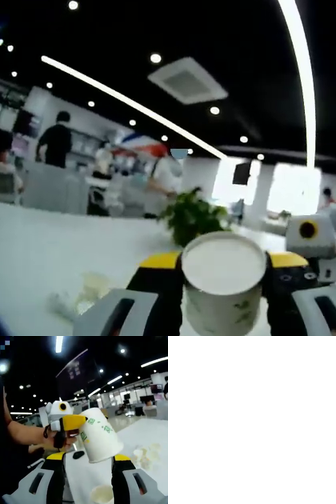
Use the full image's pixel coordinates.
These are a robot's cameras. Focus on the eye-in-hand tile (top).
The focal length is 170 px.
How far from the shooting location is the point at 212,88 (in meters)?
2.167

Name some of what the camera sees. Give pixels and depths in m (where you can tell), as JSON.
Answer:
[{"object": "paper cup", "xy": [223, 285], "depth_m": 0.070}, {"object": "white bench", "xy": [41, 255]}]

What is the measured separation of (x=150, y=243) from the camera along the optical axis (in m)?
0.868

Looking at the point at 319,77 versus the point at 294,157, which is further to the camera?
the point at 294,157

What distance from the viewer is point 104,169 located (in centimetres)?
415.0

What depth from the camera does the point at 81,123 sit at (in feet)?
14.224

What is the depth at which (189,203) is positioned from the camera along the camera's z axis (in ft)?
2.667

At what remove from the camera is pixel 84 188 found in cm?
109.2

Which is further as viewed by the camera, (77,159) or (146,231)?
(77,159)

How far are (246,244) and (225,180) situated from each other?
5.563 metres

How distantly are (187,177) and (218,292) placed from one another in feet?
20.020

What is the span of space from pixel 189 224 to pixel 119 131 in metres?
4.837

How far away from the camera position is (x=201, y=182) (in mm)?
5702

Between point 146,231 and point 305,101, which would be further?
point 305,101

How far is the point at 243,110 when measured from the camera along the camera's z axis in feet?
9.771

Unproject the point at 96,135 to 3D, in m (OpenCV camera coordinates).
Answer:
(-2.148, -0.937, 4.635)

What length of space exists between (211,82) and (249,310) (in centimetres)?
239.8

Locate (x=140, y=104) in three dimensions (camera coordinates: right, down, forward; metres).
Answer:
(-0.683, -1.397, 3.621)
